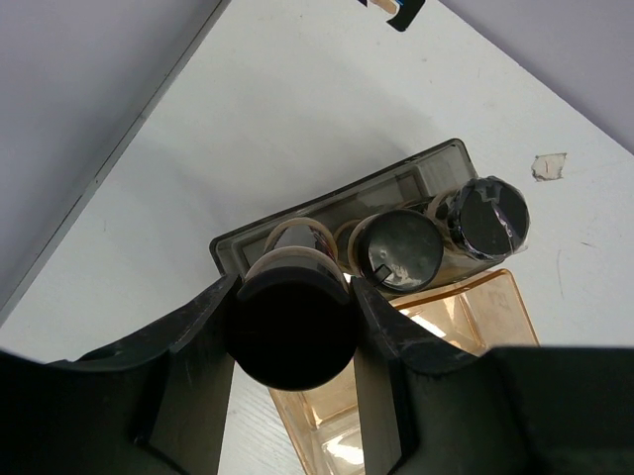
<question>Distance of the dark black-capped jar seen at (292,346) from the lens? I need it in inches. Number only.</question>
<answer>4.5</answer>
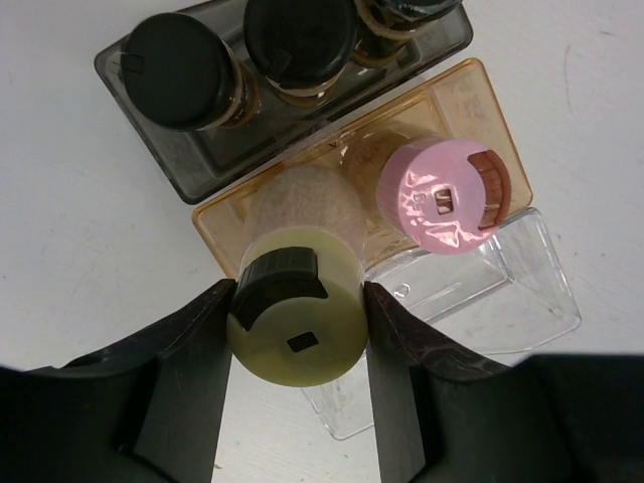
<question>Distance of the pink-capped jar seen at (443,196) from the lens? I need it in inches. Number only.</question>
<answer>6.1</answer>
